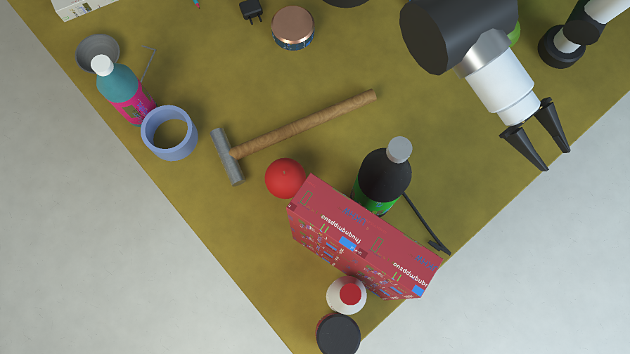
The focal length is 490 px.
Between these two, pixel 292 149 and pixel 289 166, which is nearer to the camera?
pixel 289 166

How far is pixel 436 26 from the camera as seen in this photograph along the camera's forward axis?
24.74 inches

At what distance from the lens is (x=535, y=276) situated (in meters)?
1.497

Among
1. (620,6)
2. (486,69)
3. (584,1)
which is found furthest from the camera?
(584,1)

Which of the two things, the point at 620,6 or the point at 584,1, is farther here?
the point at 584,1

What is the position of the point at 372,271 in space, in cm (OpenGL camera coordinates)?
(7.4, -12.1, -62.5)

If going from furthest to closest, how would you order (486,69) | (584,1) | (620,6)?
(584,1)
(620,6)
(486,69)

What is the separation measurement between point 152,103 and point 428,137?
0.520 metres

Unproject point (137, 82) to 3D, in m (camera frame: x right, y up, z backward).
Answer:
(-0.298, 0.159, -0.818)

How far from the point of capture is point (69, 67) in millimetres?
955

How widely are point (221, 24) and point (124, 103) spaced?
0.920 ft

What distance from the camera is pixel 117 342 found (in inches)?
56.38

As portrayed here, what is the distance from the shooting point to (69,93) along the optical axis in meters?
1.632

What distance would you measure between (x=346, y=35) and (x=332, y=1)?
0.074m

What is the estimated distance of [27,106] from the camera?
1619 millimetres

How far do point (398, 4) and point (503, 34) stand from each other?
0.385 meters

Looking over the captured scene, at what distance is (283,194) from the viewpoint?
845 millimetres

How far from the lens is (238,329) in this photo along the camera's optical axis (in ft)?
4.744

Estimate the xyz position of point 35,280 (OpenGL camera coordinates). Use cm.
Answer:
(-84.7, -31.4, -147.5)

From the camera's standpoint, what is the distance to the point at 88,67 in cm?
94.6

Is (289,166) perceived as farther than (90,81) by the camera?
No

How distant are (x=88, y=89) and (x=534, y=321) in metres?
1.355

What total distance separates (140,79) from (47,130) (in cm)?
84.2
